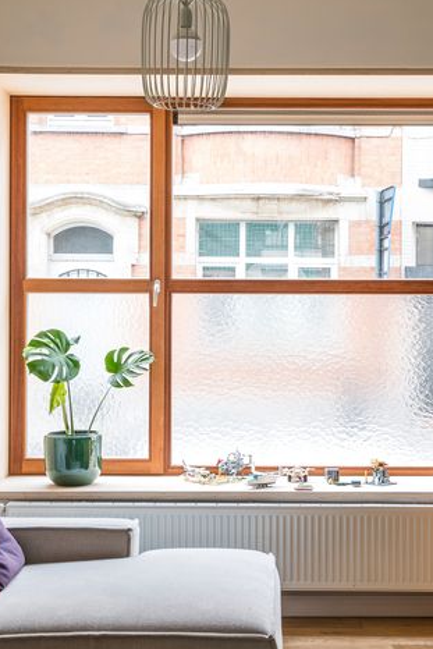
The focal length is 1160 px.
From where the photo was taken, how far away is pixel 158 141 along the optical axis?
5583 mm

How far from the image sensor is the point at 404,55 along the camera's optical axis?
4.94 meters

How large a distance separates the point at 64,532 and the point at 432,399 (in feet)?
6.31

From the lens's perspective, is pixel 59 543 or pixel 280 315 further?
pixel 280 315

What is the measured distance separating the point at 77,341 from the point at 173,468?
76 cm

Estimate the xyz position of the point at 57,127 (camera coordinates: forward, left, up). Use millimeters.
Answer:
(5615, 765, 954)

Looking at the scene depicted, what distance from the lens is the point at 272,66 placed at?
16.3 ft

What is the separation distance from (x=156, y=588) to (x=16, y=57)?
2.38 m

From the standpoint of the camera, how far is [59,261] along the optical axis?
222 inches

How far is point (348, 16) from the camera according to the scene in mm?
4936

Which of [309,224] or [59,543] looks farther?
[309,224]

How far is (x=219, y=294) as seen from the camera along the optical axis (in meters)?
5.60

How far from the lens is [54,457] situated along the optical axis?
5258 mm

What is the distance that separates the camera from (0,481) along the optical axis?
529 cm

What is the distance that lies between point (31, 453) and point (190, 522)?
38.6 inches

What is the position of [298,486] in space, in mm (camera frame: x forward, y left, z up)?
(5224, -370, -721)

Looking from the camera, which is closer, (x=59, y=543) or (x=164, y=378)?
(x=59, y=543)

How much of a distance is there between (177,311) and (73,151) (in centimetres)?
93

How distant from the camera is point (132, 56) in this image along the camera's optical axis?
500 cm

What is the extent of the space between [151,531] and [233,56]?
6.83 feet

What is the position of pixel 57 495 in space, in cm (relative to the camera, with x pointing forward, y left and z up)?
(516, 69, -74)
